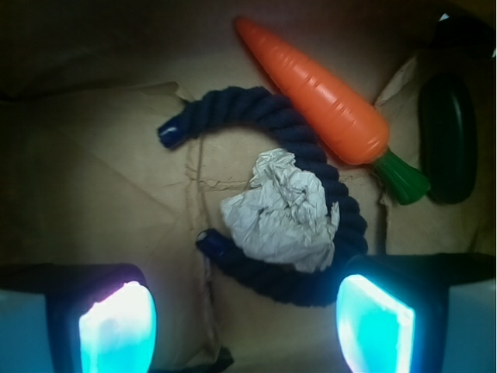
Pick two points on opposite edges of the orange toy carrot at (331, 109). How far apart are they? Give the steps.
Physical span: about 13.2 cm
Edge pixels: (239, 17), (420, 198)
Apparent span = sqrt((420 - 239)^2 + (198 - 17)^2) = 256 px
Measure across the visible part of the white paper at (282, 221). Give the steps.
Physical span: about 4.7 cm
Edge pixels: (249, 256), (320, 183)
Apparent span = sqrt((320 - 249)^2 + (256 - 183)^2) = 102 px
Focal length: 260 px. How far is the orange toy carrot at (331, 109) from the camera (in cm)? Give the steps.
Distance = focal length * physical span / apparent span = 260 * 13.2 / 256 = 13.4 cm
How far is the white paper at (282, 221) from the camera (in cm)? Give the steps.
Distance = focal length * physical span / apparent span = 260 * 4.7 / 102 = 12.0 cm
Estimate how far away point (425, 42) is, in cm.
13.7
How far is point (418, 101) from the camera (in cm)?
14.2
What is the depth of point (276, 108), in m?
0.128
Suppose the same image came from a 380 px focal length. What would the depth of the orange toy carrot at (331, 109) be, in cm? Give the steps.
Distance = focal length * physical span / apparent span = 380 * 13.2 / 256 = 19.6 cm
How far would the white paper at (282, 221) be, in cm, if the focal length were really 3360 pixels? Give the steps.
Distance = focal length * physical span / apparent span = 3360 * 4.7 / 102 = 154.8 cm
